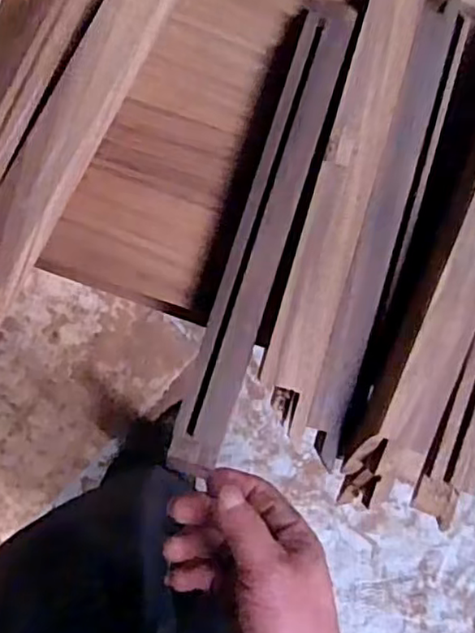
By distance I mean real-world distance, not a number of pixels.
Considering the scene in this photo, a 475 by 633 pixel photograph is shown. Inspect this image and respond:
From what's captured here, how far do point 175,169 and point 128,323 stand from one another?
0.833 m

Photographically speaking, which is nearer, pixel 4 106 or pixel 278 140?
pixel 4 106

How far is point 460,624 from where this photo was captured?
130.0 cm

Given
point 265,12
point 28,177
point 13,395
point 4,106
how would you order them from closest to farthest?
point 4,106 < point 28,177 < point 265,12 < point 13,395

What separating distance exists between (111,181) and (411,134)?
0.658ft

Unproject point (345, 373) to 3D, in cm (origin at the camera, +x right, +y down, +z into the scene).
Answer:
(6.7, 3.5, 39.4)

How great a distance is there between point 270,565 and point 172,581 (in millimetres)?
84

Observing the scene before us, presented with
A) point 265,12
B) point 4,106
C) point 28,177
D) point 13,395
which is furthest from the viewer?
point 13,395

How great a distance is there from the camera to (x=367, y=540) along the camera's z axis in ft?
4.226

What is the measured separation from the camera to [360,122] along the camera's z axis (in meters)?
0.395

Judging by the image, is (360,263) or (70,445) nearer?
(360,263)

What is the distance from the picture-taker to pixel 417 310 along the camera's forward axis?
0.375 metres

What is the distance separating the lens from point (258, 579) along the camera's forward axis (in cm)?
36.2

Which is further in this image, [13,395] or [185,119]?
[13,395]

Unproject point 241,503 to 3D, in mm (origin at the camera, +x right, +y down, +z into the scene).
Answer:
(3, 111, 388)

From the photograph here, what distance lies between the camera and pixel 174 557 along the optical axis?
0.414 meters

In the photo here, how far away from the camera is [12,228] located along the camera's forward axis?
0.387 meters

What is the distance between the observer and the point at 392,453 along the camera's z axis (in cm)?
36.9

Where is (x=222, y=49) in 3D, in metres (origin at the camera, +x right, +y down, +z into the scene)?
(-0.011, -0.185, 0.425)

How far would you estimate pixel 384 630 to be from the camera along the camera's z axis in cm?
128.5

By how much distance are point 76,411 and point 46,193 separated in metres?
0.908

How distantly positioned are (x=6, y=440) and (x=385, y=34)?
1.071 meters

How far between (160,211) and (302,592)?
9.77 inches
